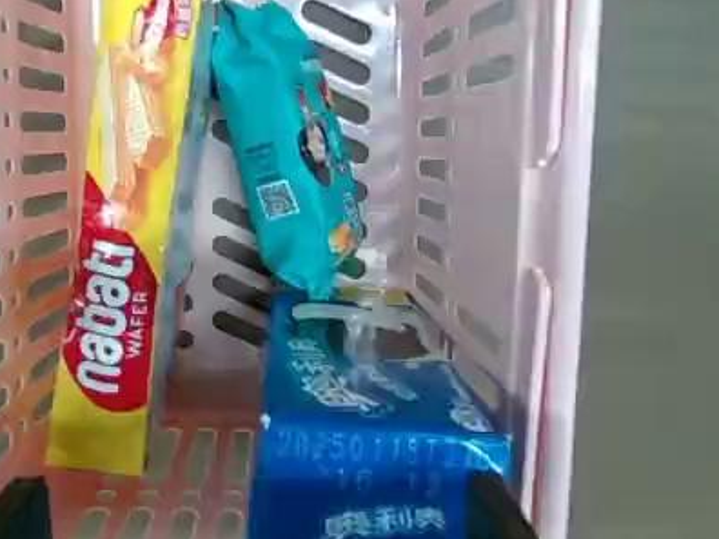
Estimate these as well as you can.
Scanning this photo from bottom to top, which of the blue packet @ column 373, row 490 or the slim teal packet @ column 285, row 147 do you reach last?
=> the slim teal packet
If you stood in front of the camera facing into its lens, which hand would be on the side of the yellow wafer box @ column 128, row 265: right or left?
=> right
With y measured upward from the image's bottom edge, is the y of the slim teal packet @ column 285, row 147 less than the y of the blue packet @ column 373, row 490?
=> no
